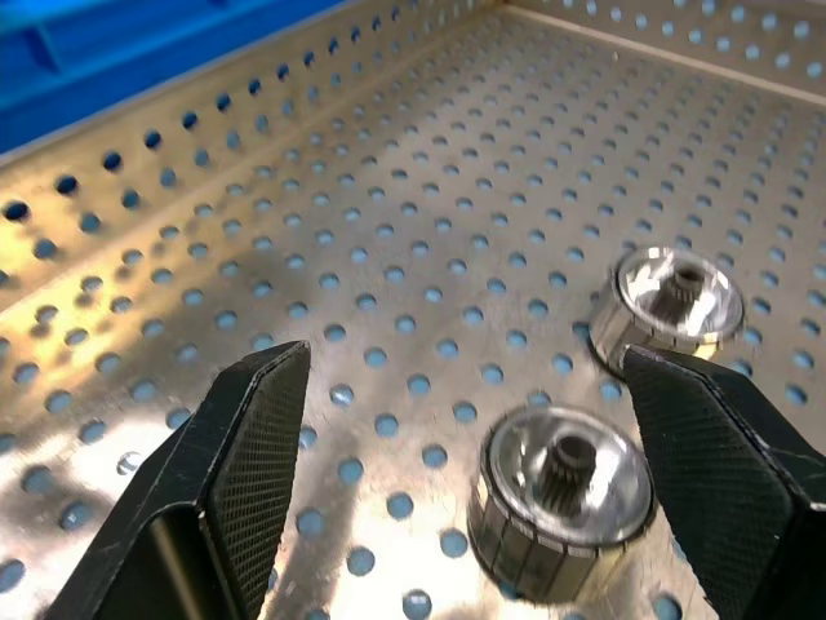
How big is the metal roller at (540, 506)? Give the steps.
Real size ≈ 4.4 cm
Edge pixels: (483, 565), (616, 431)
Size in pixels = sqrt((616 - 483)^2 + (565 - 431)^2) = 189 px
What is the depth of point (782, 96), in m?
0.269
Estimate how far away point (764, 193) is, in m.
0.214
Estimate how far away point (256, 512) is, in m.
0.071
